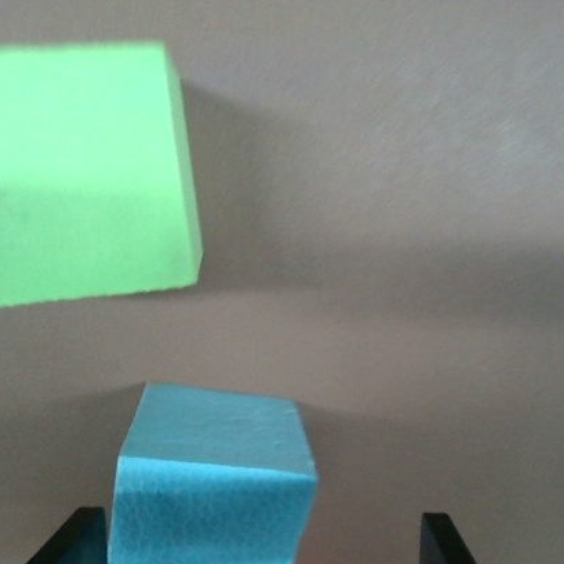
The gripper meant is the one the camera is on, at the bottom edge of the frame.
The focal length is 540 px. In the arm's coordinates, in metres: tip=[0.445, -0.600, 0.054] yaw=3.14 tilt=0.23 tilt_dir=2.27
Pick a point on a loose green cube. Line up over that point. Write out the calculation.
Loose green cube: at (46, 173)
Going straight down, the gripper lands at: (264, 538)
Offset right in the image: about -0.047 m
Offset up in the image: about 0.108 m
Image right, in the arm's axes = (cos(yaw), sin(yaw)) = (cos(3.14), sin(3.14)) = (-1.000, 0.002)
Image up, in the arm's axes = (-sin(yaw), cos(yaw)) = (-0.002, -1.000)
Move = offset right * image right + offset up * image up = -0.047 * (-1.000, 0.002) + 0.108 * (-0.002, -1.000) = (0.047, -0.108) m
New position = tip + move = (0.445, -0.600) + (0.047, -0.108) = (0.492, -0.708) m
Length of the move = sqrt(0.047^2 + (-0.108)^2) = 0.118 m
Lined up before moving (within 0.02 m)? 0.118 >= 0.02, so no
